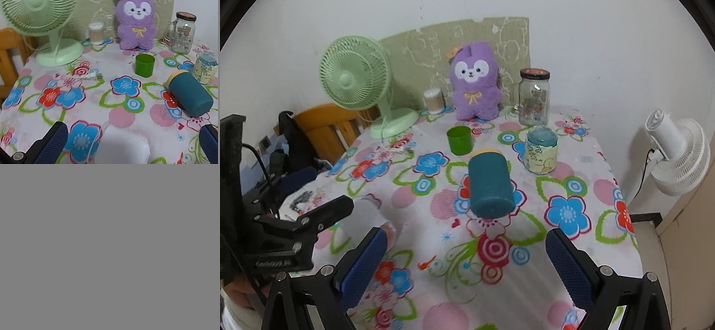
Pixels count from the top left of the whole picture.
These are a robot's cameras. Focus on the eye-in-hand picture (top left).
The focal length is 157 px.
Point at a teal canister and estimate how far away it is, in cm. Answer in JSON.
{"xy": [190, 92], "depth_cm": 31.2}
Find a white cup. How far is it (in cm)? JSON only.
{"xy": [125, 151], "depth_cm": 19.6}
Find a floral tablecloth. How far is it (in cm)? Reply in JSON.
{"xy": [90, 112], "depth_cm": 31.8}
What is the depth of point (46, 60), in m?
0.44
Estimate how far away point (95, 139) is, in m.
0.27
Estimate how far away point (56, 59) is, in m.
0.44
